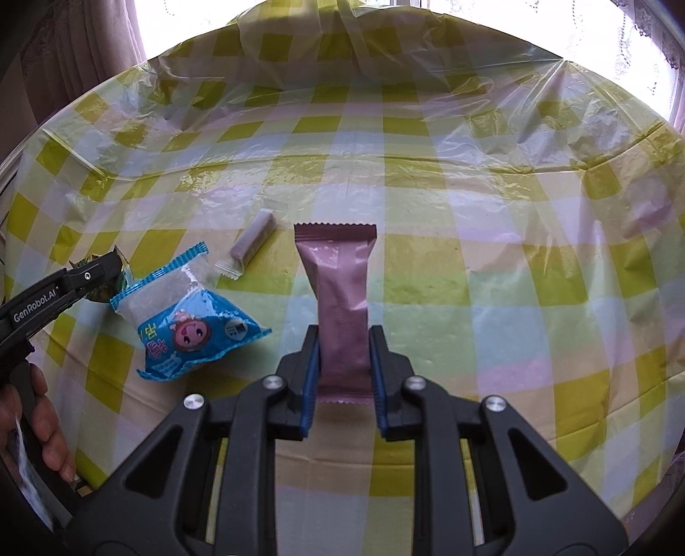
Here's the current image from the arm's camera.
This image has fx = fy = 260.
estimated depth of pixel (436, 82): 32.1 centimetres
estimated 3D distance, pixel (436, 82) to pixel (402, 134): 16.3 centimetres
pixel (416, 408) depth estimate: 7.1 centimetres
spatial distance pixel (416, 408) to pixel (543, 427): 10.8 centimetres
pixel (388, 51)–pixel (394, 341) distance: 42.2 centimetres
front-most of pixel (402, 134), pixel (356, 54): Pixel (402, 134)
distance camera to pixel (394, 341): 13.9 centimetres
